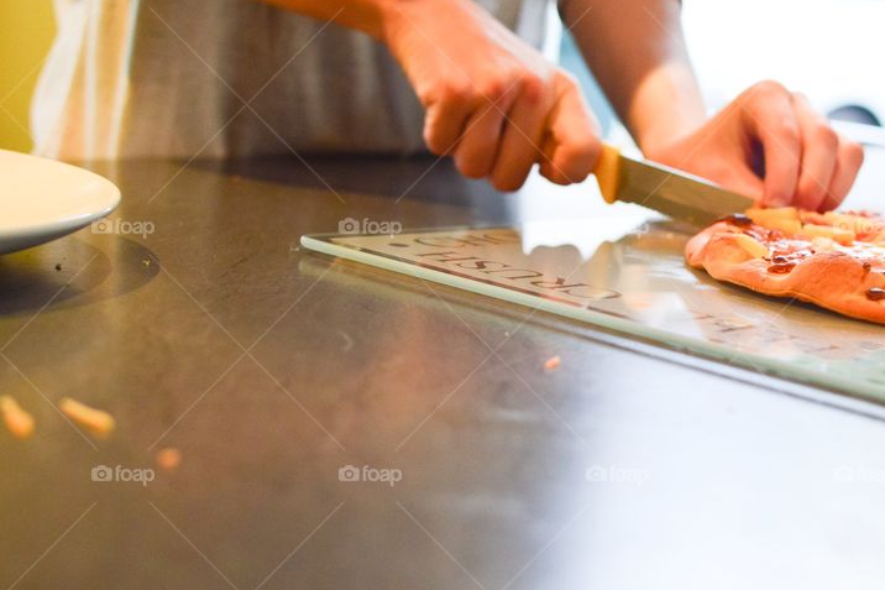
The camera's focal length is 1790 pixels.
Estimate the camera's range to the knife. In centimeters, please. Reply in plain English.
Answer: The depth is 115.2 centimeters.
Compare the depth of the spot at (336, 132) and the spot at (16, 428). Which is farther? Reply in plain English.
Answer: That would be the spot at (336, 132).
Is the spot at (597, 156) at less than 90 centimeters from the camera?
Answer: Nope
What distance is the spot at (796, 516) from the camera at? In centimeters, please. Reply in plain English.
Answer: Its depth is about 72.3 centimeters.
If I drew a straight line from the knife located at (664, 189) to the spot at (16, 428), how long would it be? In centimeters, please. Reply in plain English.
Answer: About 50.4 centimeters, straight-line.
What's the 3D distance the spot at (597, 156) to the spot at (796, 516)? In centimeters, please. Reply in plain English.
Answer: My estimate is 48.7 centimeters.
